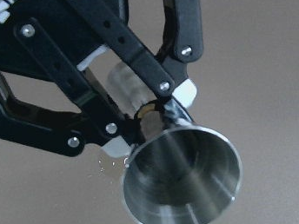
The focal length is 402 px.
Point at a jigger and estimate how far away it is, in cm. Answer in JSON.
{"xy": [182, 174], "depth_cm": 18.1}
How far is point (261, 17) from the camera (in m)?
0.405
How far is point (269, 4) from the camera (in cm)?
40.5
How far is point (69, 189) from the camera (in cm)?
38.9
